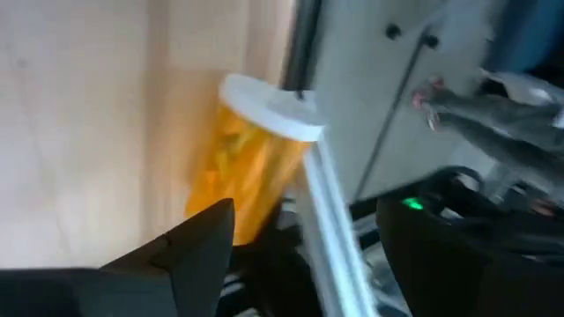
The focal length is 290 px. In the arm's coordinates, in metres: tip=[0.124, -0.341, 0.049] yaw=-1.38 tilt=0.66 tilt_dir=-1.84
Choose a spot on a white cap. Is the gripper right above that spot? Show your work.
White cap: at (269, 106)
Going straight down, the gripper lands at: (263, 167)
Gap right in the picture: about 0.009 m
Gap up in the picture: about 0.026 m
Picture right, in the arm's axes = (cos(yaw), sin(yaw)) = (cos(-1.38), sin(-1.38)) = (0.190, -0.982)
Picture up, in the arm's axes = (-sin(yaw), cos(yaw)) = (0.982, 0.190)
Move = gap right * picture right + gap up * picture up = 0.009 * (0.190, -0.982) + 0.026 * (0.982, 0.190) = (0.027, -0.004) m
New position = tip + move = (0.124, -0.341) + (0.027, -0.004) = (0.151, -0.345) m
Distance to move = sqrt(0.027^2 + (-0.004)^2) = 0.027 m
Lined up (within 0.02 m)? 0.027 >= 0.02, so no
